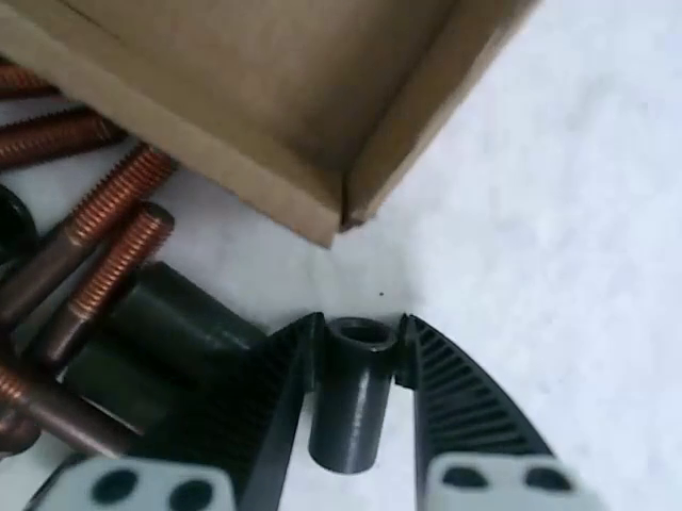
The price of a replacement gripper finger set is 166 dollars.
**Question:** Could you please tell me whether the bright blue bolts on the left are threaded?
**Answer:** They're threaded, but copper-coloured, not blue.

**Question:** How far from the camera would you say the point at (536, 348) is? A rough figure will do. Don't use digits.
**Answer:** one hundred thirty millimetres

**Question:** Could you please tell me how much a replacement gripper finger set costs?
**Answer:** 166 dollars.

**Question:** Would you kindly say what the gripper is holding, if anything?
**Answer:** A dark, hollow cylinder.

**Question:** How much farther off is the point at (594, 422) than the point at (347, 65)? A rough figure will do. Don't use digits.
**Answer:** twenty-nine millimetres

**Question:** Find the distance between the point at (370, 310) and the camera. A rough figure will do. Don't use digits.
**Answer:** one hundred twenty-five millimetres

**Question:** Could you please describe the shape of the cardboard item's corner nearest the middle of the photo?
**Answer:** It is an angular corner where two straight walls meet.

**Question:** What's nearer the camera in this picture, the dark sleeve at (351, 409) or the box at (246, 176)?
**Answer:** the box

